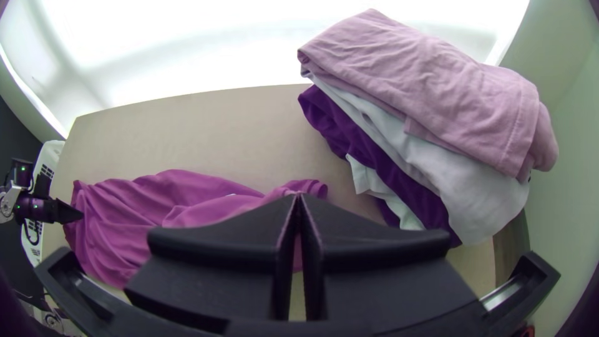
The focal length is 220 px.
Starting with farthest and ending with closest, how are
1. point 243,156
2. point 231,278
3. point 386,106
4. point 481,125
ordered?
point 243,156, point 386,106, point 481,125, point 231,278

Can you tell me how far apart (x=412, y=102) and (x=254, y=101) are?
31.4cm

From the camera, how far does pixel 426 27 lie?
0.404 m

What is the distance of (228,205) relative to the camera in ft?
0.782

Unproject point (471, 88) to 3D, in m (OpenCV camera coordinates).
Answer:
(0.164, -0.052, 0.152)

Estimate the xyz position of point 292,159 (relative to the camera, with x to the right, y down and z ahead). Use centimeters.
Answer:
(-1.2, 2.7, 35.1)

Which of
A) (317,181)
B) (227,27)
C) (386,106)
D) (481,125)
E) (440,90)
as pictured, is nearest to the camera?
(481,125)

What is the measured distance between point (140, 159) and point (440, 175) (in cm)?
51.0

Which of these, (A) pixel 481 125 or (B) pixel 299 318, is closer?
(A) pixel 481 125

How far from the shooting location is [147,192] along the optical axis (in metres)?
0.305

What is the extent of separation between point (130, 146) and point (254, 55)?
37.0 cm

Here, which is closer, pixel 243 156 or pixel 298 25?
pixel 243 156

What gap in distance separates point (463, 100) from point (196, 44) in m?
0.526

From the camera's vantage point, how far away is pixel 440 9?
355 millimetres

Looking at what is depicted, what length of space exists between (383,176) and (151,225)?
1.190 feet

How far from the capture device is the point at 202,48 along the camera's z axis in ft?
1.457

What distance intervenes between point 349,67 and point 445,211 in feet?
0.636

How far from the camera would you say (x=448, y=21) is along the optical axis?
0.377m

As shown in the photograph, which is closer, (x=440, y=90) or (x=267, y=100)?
(x=440, y=90)

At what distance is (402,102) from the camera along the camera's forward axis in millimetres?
189

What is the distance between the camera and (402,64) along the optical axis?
194mm

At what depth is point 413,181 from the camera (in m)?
0.211

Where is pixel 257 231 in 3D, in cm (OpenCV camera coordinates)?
(-1.1, 2.3, 5.2)
